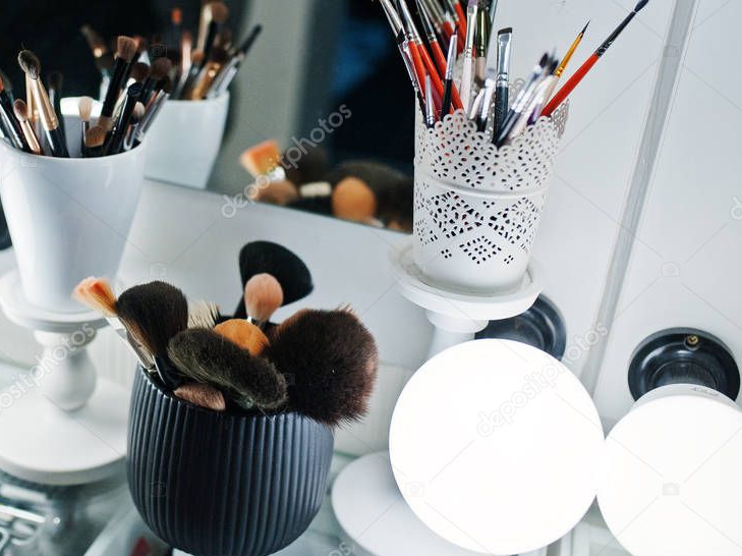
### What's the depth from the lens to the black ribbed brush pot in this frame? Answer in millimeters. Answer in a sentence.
The estimated depth of the black ribbed brush pot from the camera is 749mm.

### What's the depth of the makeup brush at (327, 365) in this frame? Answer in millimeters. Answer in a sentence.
The estimated depth of the makeup brush at (327, 365) from the camera is 727mm.

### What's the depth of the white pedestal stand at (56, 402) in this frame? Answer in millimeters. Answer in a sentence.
The estimated depth of the white pedestal stand at (56, 402) from the camera is 894mm.

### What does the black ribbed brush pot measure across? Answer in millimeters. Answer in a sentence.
The span of the black ribbed brush pot from edge to edge is 113mm.

